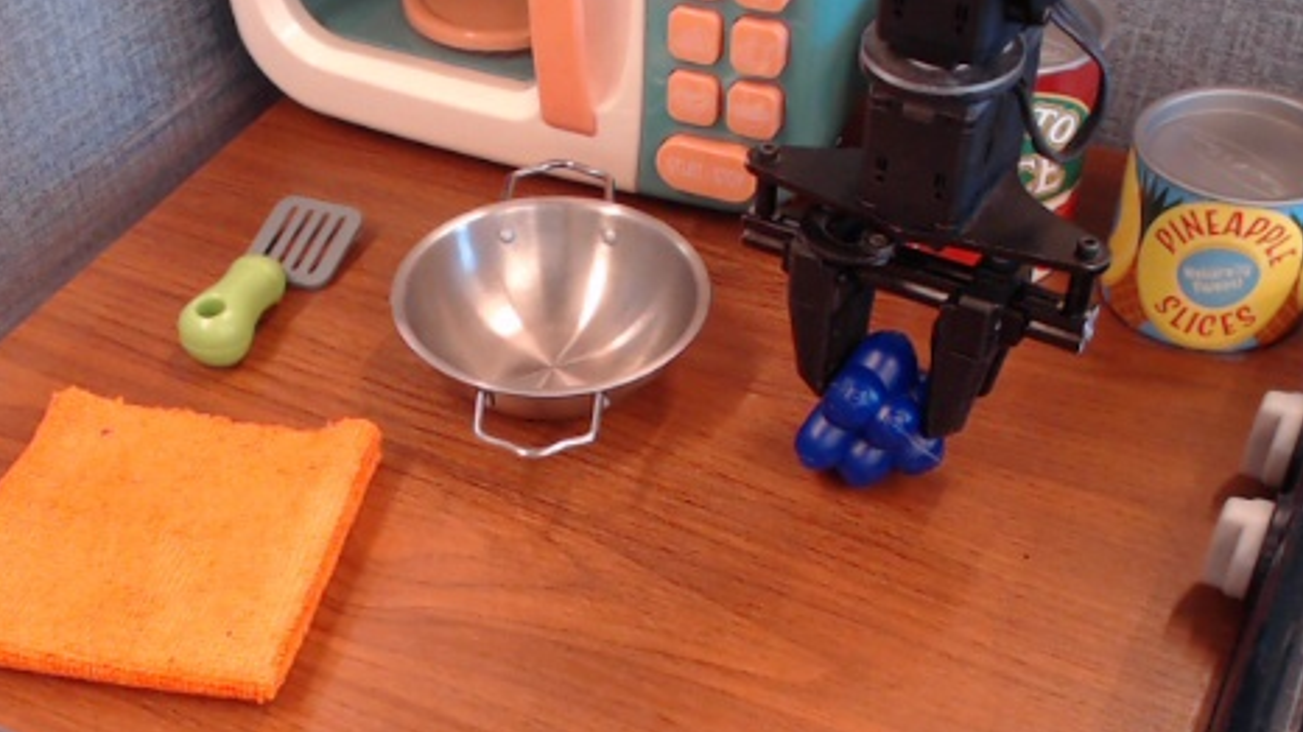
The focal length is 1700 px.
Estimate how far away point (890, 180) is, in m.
0.439
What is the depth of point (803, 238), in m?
0.465
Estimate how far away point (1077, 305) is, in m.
0.442
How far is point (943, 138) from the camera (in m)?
0.422
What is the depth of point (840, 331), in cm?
48.9
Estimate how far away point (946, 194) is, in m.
0.432
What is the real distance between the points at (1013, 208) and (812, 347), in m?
0.070
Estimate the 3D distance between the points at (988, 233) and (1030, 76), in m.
0.044
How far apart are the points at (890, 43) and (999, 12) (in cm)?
2.7
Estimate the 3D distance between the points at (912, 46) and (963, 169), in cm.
3.4
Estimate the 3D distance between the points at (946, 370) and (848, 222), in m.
0.050
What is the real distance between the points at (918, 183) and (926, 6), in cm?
4.7
